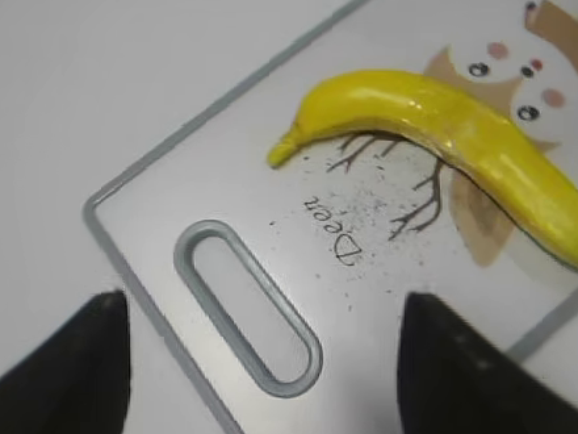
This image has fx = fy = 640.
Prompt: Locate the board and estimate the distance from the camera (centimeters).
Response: [223, 204], 38cm

